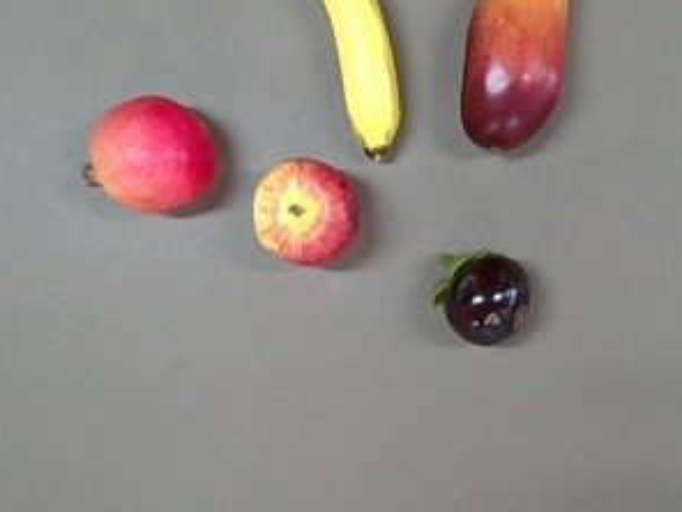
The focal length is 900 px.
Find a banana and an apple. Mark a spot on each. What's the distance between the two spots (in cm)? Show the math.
Banana: at (337, 10), depth ≈ 57.6 cm
Apple: at (309, 208), depth ≈ 57.1 cm
Offset across the image ≈ 13.1 cm
Depth offset = 57.6 - 57.1 = 0.5 cm
Total distance = √(offset across the image² + depth offset²) = √(13.1² + 0.5²) = 13.1 cm
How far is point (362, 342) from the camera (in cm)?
64.1
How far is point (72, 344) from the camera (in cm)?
65.4
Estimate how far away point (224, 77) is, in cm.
62.2
